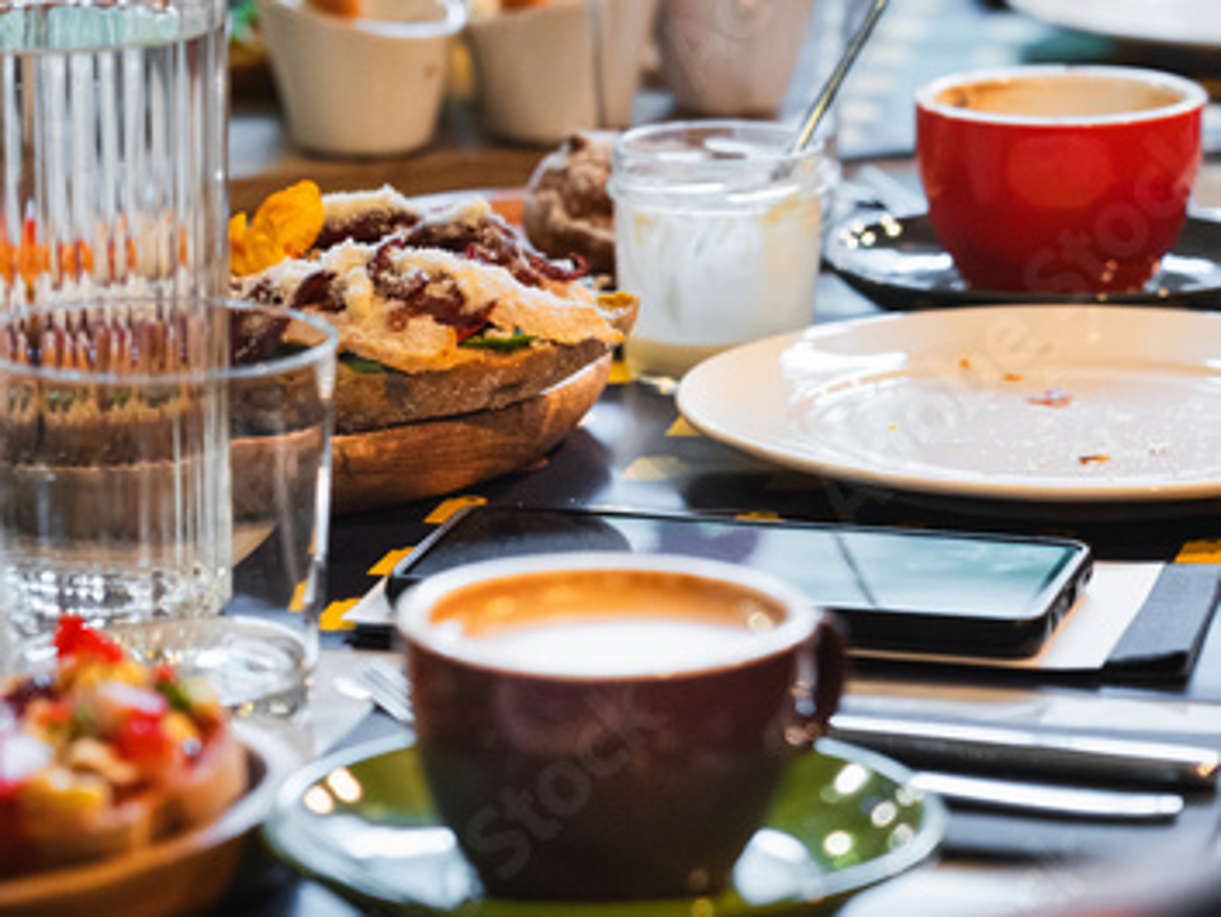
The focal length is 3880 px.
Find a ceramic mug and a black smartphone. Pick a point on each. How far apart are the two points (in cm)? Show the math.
Ceramic mug: pixel (613, 714), depth ~ 76.6 cm
Black smartphone: pixel (811, 562), depth ~ 98.2 cm
Gap across the image ~ 6.8 cm
Depth gap = 98.2 - 76.6 = 21.6 cm
Total distance = sqrt(gap across the image**2 + depth gap**2) = sqrt(6.8**2 + 21.6**2) = 22.6 cm
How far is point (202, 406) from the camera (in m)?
0.853
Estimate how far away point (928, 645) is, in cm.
93.2
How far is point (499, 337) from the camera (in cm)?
110.7
